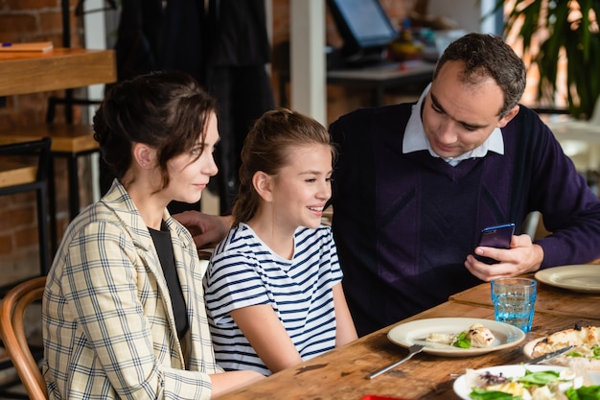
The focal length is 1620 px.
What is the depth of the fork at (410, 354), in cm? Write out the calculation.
Edges: (368, 379), (422, 345)
Real span parallel to the image plane: about 10.4 cm
Apparent span = sqrt((422 - 368)^2 + (379 - 345)^2) = 64 px
Distance from the camera = focal length * real span / apparent span = 1620 * 10.4 / 64 = 263.2 cm
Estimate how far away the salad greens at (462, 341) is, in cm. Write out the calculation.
Edges: (452, 342), (471, 343)
Real span parallel to the image plane: about 3.1 cm
Apparent span = sqrt((471 - 452)^2 + (343 - 342)^2) = 19 px
Distance from the camera = focal length * real span / apparent span = 1620 * 3.1 / 19 = 264.3 cm
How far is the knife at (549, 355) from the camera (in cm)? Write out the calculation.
Edges: (527, 364), (574, 346)
Real span parallel to the image plane: about 8.0 cm
Apparent span = sqrt((574 - 527)^2 + (364 - 346)^2) = 50 px
Distance from the camera = focal length * real span / apparent span = 1620 * 8.0 / 50 = 259.2 cm
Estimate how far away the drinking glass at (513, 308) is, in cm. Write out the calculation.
Edges: (524, 277), (524, 332)
Real span parallel to the image plane: about 9.5 cm
Apparent span = 332 - 277 = 55 px
Distance from the camera = focal length * real span / apparent span = 1620 * 9.5 / 55 = 279.8 cm
